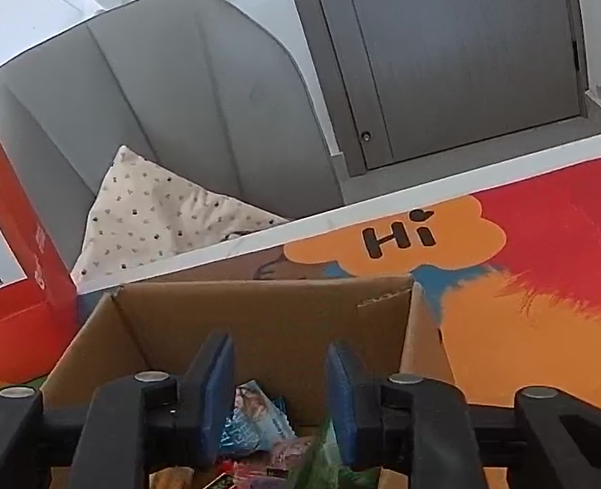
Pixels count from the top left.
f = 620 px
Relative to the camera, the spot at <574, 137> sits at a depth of 74 inches.
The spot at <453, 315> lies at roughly 15 inches from the camera.
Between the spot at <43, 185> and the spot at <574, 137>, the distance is 66 inches.
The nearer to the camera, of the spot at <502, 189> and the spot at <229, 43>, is the spot at <502, 189>.
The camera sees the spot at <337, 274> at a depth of 17 inches.
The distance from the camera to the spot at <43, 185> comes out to 31 inches.
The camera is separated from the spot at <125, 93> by 34 inches.
